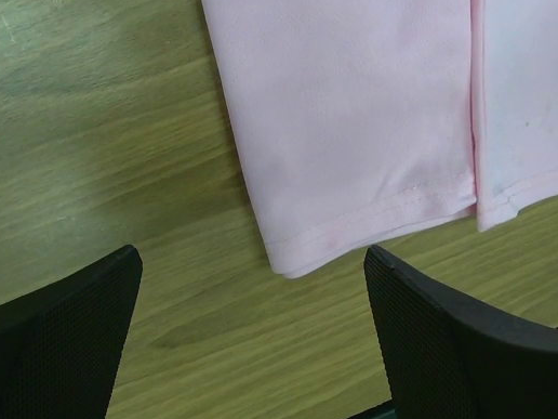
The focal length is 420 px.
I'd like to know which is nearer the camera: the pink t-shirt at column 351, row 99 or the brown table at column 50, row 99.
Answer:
The brown table is closer.
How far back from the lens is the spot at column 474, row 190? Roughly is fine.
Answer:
About 8 in.
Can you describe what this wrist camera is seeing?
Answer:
A piece of pale pink fabric with stitched hems, which looks like a garment, lies on a wood-grain surface. Two dark gripper fingers reach in from the lower left and lower right corners.
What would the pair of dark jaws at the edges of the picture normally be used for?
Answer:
Grasping and picking up objects.
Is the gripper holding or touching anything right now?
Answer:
No, the gripper is open and doesn't appear to be holding anything.
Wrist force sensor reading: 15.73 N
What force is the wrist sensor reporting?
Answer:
The wrist sensor is reporting a force of 15.73 N.
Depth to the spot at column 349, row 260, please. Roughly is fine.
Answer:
I'd estimate 9 in.
